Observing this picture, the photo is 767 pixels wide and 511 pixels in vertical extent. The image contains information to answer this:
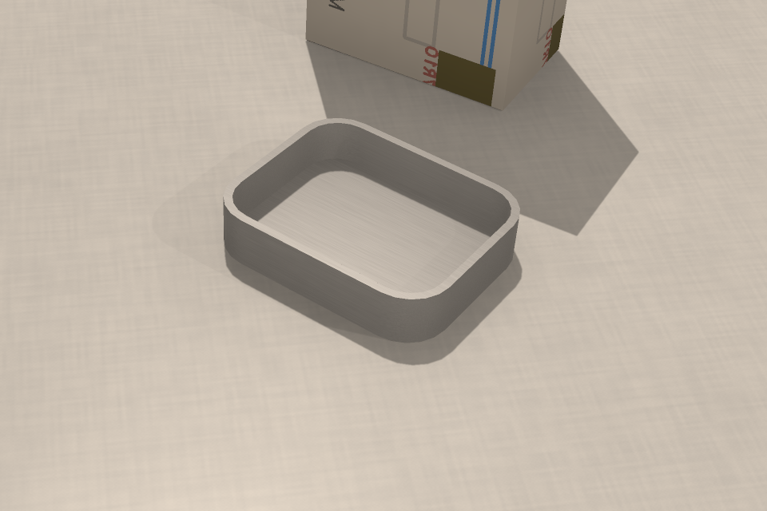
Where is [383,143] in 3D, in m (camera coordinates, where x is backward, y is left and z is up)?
(-0.552, 0.000, 0.043)

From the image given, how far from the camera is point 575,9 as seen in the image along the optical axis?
26.41 inches

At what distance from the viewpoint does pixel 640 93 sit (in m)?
0.621

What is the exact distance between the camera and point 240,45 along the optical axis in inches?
24.77

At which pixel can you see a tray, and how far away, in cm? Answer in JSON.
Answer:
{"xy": [371, 228], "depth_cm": 53.6}

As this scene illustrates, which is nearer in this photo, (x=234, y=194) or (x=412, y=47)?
(x=234, y=194)

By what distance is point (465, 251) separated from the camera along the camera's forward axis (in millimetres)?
529

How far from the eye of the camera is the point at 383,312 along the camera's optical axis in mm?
489

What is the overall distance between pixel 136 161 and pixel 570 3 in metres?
0.228

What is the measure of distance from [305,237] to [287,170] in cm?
3.3

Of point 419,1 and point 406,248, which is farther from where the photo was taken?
point 419,1

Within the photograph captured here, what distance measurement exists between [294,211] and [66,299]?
0.299 feet

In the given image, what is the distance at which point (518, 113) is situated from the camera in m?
0.603

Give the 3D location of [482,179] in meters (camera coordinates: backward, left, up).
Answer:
(-0.535, -0.037, 0.028)

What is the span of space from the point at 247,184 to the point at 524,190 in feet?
0.361

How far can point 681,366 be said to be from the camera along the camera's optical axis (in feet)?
1.624

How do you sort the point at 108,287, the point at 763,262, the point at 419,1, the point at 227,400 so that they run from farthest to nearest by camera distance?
the point at 419,1, the point at 763,262, the point at 108,287, the point at 227,400

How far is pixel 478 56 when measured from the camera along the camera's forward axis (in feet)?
1.947
